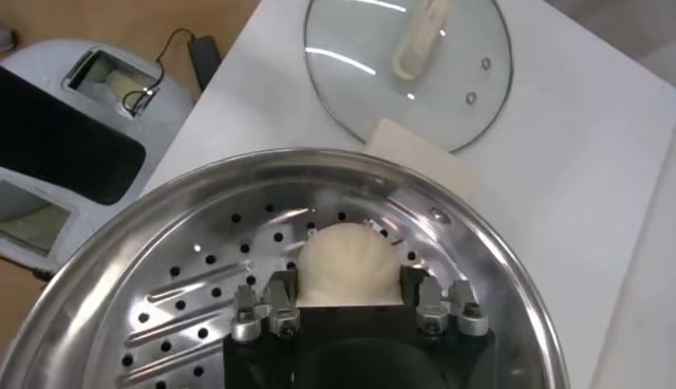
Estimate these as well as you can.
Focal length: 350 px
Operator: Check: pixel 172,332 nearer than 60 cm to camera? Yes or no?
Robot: yes
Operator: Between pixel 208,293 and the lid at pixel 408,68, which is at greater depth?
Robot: the lid at pixel 408,68
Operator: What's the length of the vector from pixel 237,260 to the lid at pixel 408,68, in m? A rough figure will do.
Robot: ~0.29 m
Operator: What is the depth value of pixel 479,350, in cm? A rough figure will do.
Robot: Somewhere near 14 cm.
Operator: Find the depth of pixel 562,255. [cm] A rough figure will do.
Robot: Approximately 45 cm.
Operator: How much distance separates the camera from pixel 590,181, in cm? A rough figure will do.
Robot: Its depth is about 47 cm.
